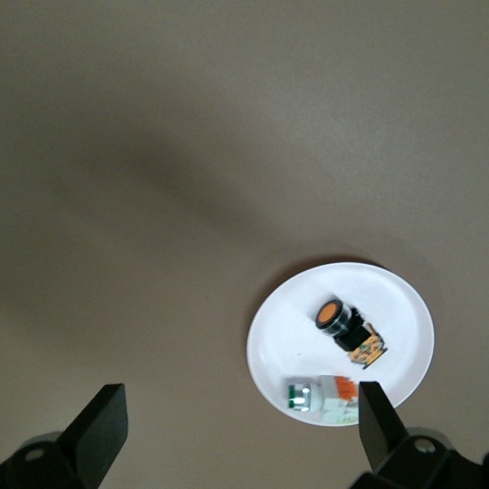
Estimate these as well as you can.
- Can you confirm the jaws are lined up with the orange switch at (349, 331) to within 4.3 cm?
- no
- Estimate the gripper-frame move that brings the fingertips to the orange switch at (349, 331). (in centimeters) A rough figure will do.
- right by 9 cm, down by 4 cm, forward by 20 cm
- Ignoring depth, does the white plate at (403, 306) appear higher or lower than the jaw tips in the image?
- higher
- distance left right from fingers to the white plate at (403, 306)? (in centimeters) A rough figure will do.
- right by 15 cm
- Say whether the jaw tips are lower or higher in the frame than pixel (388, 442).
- higher
